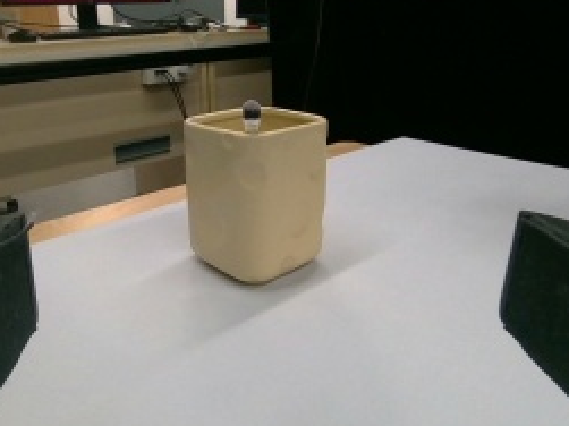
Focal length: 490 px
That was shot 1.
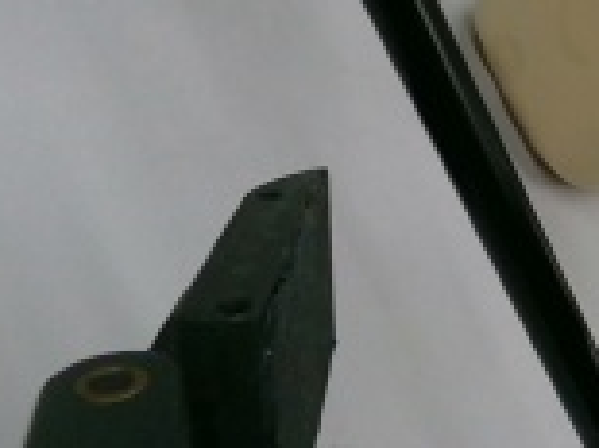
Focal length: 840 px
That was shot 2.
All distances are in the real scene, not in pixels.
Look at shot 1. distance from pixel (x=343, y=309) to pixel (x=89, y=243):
21.8 centimetres.
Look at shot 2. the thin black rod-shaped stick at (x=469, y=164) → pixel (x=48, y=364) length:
9.2 centimetres.
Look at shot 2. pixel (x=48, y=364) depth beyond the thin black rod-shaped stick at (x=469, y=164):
6.1 centimetres.
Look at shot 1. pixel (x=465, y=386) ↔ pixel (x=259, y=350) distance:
10.6 centimetres.
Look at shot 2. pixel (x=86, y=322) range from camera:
16.2 centimetres.
